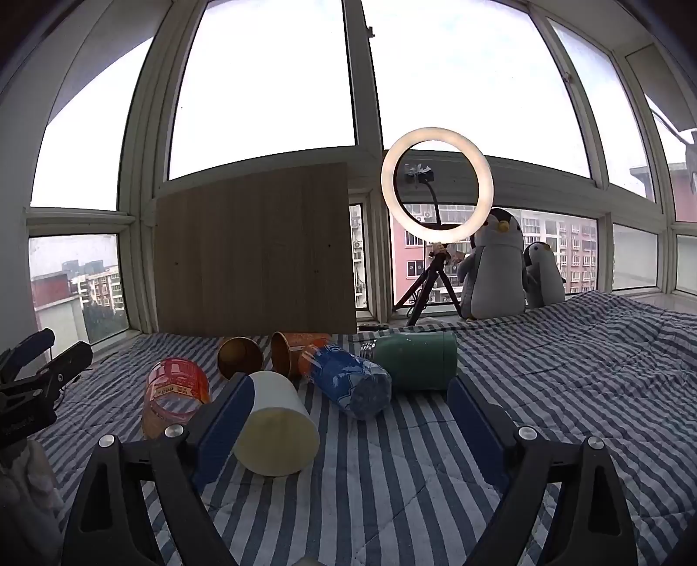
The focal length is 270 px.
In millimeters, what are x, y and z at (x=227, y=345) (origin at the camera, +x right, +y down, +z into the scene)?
(-194, 70, 394)

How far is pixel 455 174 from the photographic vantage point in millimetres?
591

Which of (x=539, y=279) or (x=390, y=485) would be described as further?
(x=539, y=279)

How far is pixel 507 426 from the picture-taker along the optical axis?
0.07 meters

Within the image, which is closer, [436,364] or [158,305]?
[436,364]

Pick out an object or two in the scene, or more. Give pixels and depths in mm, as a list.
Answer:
- blue-and-orange cup (349, 379): 272 mm
- white cup (279, 427): 194 mm
- green cup (416, 362): 315 mm
- tripod (434, 275): 596 mm

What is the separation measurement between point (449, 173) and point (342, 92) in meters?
0.39

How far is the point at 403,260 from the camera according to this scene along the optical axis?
2.337ft

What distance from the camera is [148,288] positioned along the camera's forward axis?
67.9 cm

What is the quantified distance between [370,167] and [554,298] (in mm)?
611

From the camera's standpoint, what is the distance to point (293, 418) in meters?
0.20

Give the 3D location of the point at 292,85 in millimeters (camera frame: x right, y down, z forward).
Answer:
(-169, -639, 589)

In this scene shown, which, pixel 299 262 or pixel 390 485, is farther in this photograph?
pixel 299 262

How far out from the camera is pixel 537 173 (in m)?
0.61

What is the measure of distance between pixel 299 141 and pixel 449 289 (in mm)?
558

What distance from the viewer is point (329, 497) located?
0.565ft

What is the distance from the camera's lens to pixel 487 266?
23.89 inches

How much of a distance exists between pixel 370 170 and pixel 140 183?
2.374 ft
